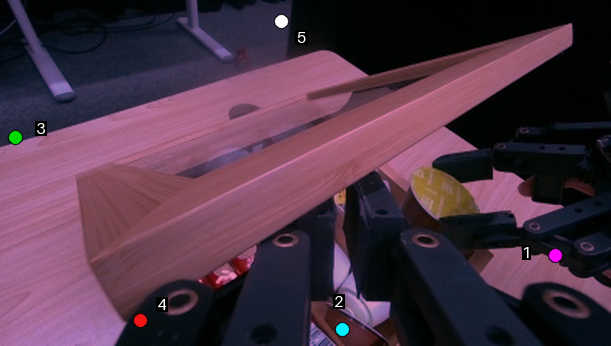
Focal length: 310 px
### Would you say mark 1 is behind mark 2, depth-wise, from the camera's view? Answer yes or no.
No.

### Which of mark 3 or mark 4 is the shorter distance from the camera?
Mark 4.

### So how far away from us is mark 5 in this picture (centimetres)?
222.1 centimeters.

